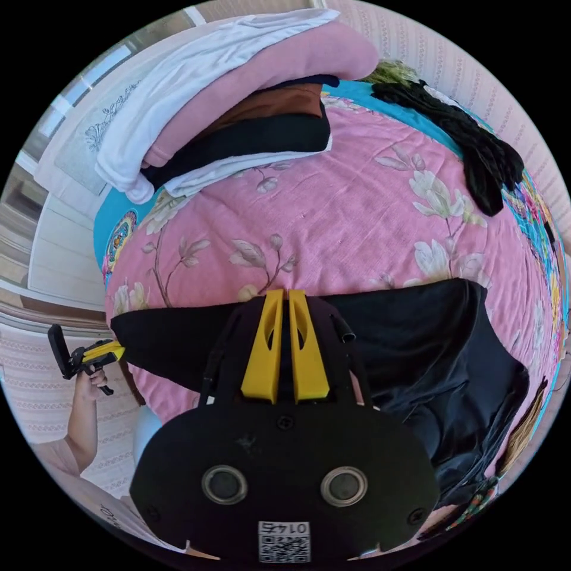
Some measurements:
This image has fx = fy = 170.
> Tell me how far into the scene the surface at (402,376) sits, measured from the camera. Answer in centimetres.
The depth is 13.0 cm.
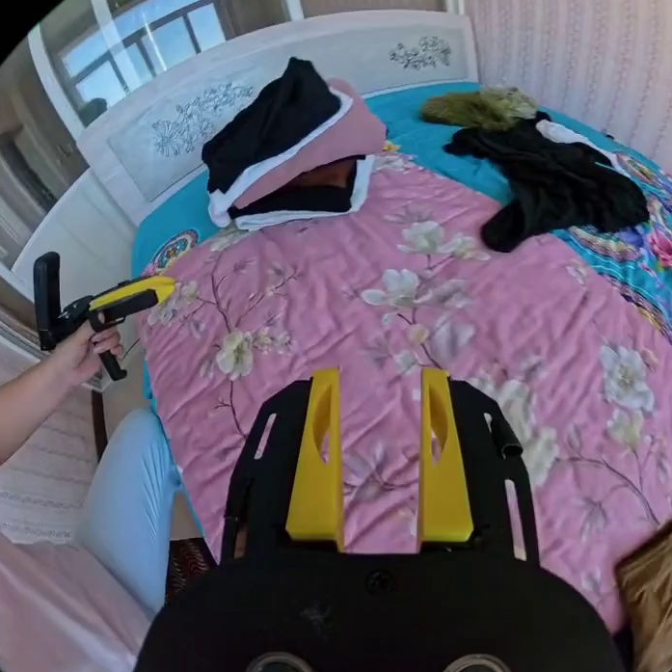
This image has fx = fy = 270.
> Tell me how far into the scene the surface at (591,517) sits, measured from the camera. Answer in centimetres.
The depth is 17.5 cm.
